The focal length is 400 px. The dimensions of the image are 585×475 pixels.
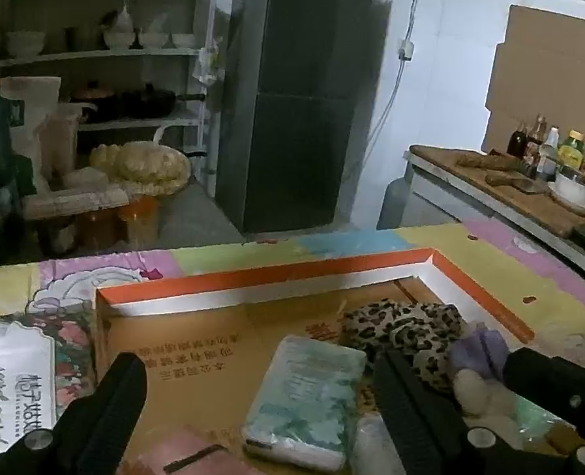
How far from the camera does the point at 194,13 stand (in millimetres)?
1676

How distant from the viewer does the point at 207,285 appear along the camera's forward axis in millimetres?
274

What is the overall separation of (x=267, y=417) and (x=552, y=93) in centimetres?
154.3

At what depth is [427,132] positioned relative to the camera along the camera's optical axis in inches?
71.27

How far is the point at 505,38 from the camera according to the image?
51.80 inches

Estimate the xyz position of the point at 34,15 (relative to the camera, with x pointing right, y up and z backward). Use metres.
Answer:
(-1.179, 1.068, -1.375)

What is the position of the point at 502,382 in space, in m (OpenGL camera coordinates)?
(0.118, -0.079, -0.189)

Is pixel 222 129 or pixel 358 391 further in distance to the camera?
pixel 222 129

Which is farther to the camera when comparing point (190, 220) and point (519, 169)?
point (519, 169)

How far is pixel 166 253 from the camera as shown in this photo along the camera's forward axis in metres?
0.351

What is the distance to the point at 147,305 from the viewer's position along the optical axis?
0.257m

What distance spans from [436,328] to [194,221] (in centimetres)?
86.5

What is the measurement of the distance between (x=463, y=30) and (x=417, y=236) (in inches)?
59.90

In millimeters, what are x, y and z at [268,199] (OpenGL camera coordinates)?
(-122, 196, -2043)

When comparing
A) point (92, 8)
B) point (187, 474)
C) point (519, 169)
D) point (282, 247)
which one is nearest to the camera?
point (187, 474)

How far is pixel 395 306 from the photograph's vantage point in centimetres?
28.1

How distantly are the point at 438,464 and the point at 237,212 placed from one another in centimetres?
201.1

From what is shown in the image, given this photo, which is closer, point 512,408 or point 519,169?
point 512,408

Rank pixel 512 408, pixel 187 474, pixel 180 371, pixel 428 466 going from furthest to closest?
1. pixel 180 371
2. pixel 512 408
3. pixel 187 474
4. pixel 428 466

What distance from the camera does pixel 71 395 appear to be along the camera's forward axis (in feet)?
0.459

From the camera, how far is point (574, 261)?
75.4cm

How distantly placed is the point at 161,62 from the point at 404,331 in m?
1.972

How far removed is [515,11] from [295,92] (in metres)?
1.081
